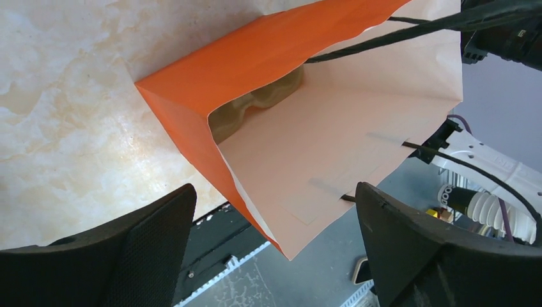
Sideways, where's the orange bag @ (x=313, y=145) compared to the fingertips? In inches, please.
Right: 1.6in
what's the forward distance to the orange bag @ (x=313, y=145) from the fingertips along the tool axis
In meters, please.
0.114m
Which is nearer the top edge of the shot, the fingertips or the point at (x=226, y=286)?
The fingertips
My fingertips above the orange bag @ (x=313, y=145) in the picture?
No
